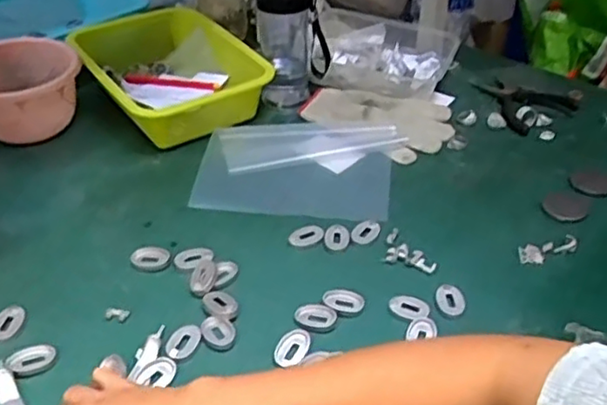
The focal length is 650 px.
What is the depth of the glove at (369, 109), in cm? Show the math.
Edge pixels: (299, 112), (454, 133)
Actual size: about 20.9 cm
Size in pixels = sqrt((454 - 299)^2 + (133 - 112)^2) = 156 px
Depth = focal length * actual size / size in pixels = 650 * 20.9 / 156 = 87.1 cm
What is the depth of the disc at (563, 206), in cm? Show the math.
Edge pixels: (541, 205), (591, 205)
Actual size: about 5.7 cm
Size in pixels = 591 - 541 = 50 px
Depth = focal length * actual size / size in pixels = 650 * 5.7 / 50 = 74.1 cm
